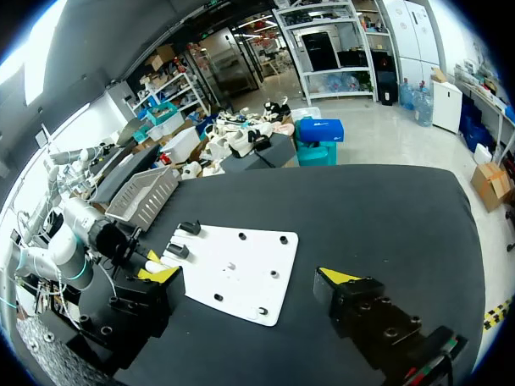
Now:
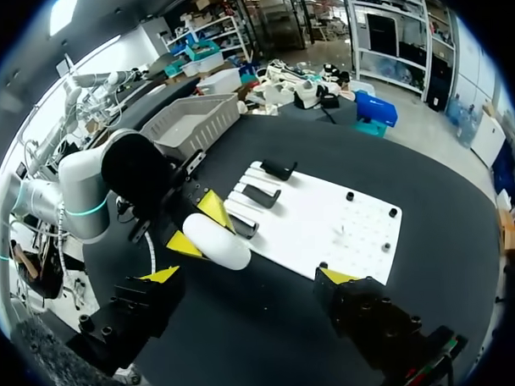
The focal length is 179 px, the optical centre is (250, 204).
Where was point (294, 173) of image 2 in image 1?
[203, 227]
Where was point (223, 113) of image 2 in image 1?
[161, 185]
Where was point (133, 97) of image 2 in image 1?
[108, 167]
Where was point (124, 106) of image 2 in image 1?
[102, 176]
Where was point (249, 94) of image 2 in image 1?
[202, 152]
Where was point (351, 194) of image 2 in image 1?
[241, 234]
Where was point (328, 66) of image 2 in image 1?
[267, 104]
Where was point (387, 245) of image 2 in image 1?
[273, 272]
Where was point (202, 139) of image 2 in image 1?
[148, 210]
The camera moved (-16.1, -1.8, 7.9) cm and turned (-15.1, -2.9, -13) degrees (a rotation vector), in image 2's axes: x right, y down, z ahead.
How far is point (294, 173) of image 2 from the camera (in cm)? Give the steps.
Same point in image 1: (203, 227)
Lens distortion: small
With the camera's turn undone = (203, 227) rotated by (15.1, 2.9, 13) degrees = (214, 170)
Parallax in x = 214 - 294 = -80 px
Pixels from centre = 214 - 250 = -36 px
Depth = (focal length × move right - pixels from centre × move ahead) / parallax = (179 × (-16.1) - (-36) × 7.9) / (-80) = (-2881.9 - (-284.4)) / (-80) = -2597.5 / (-80) = 32.5 cm
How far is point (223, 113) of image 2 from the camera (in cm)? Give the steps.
Same point in image 1: (161, 185)
Lens distortion: too large to triangulate
Estimated depth ≈ 43.4 cm
